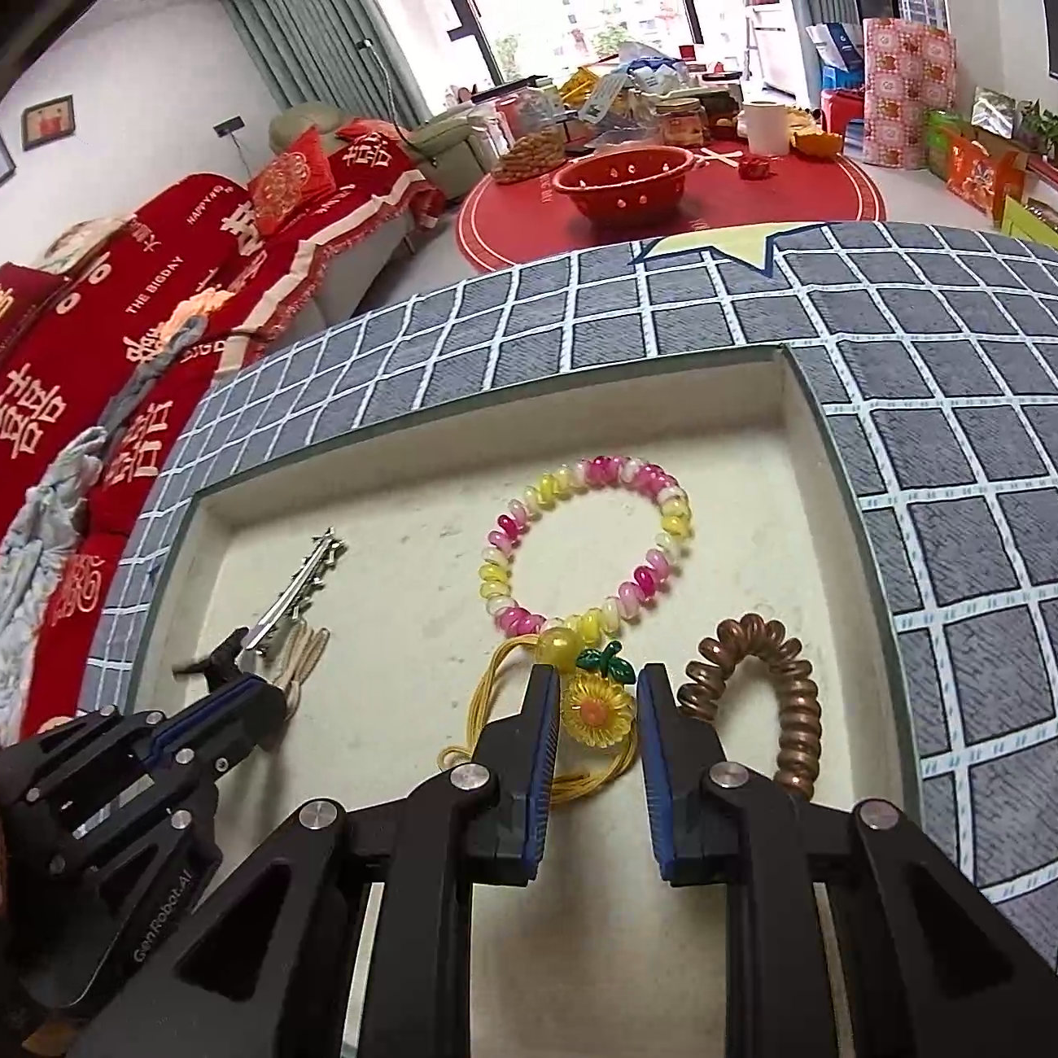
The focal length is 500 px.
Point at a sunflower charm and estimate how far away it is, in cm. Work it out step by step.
Pixel: (596, 710)
Endpoints: (596, 747), (598, 651)
Size in the image = √((598 - 596)² + (747 - 651)²) = 96 px
True size ≈ 2.6 cm
Depth = focal length × true size / size in the image = 500 × 2.6 / 96 = 13.5 cm
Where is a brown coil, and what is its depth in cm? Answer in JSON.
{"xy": [750, 637], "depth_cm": 12.5}
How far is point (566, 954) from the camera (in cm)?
10.2
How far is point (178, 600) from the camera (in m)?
0.19
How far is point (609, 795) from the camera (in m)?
0.12
